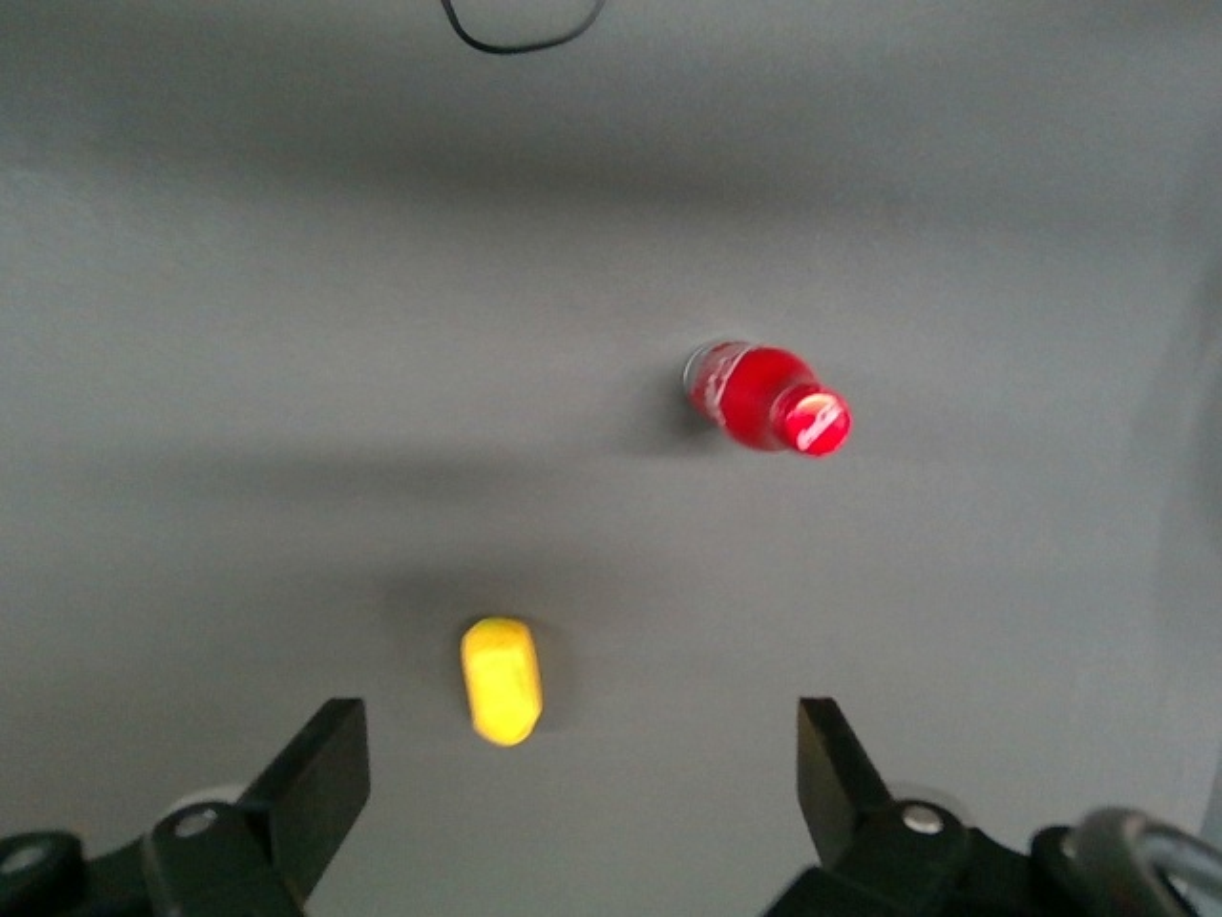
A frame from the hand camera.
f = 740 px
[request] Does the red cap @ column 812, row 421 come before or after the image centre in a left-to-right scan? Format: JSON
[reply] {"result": "after"}
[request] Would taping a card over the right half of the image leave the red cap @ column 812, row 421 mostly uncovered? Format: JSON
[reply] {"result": "no"}
